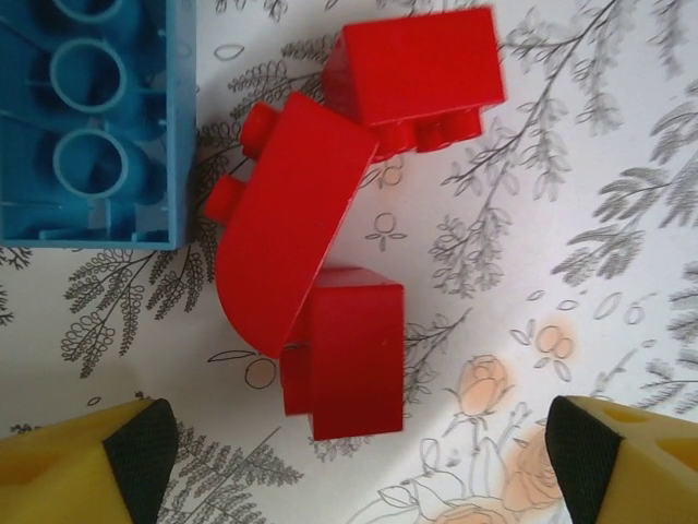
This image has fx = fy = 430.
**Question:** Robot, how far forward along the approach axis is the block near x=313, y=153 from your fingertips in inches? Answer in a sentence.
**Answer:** Looking down the gripper's axis, the fingertips are behind the block near x=313, y=153 by 0.4 in.

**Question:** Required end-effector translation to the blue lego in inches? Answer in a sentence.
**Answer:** Expressed in the hand's own frame, the displacement to the blue lego is 2.1 in left, 2.7 in up and 0.9 in forward.

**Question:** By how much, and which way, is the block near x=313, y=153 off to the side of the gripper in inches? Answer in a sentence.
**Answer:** The lateral shift required before the jaws line up with the block near x=313, y=153 is 0.4 in left.

